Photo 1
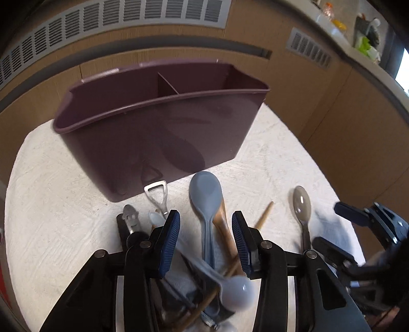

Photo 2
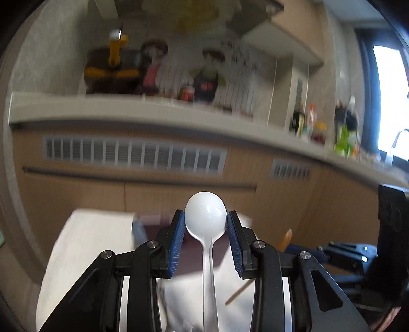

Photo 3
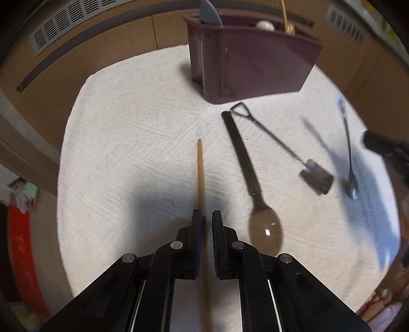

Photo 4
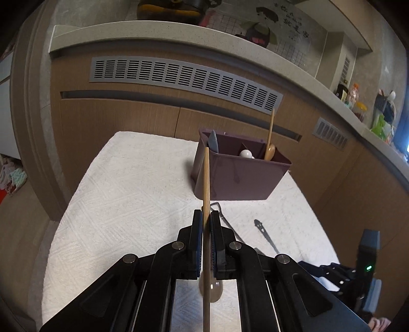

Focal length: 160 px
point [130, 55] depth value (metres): 0.299
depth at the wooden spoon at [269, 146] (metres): 0.329
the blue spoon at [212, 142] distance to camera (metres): 0.226
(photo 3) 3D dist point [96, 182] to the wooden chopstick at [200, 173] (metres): 0.118
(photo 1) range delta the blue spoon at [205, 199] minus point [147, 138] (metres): 0.048
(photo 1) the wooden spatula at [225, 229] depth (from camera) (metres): 0.149
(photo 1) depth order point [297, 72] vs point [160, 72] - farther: point [297, 72]
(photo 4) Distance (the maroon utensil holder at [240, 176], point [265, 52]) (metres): 0.340
